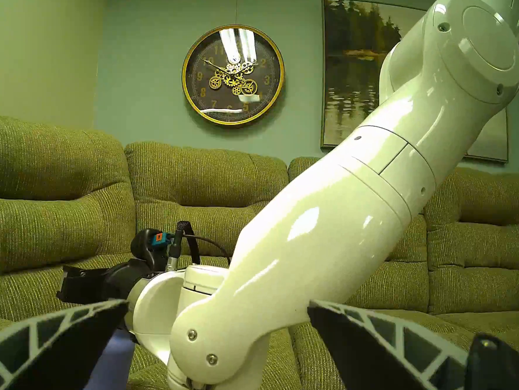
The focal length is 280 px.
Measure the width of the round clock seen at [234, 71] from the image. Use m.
0.59
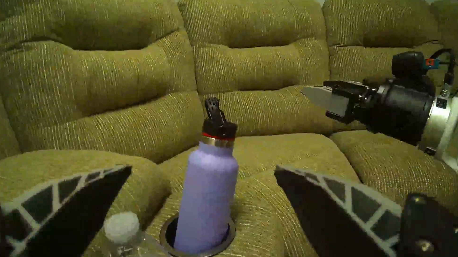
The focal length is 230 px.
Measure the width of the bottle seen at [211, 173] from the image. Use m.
0.07
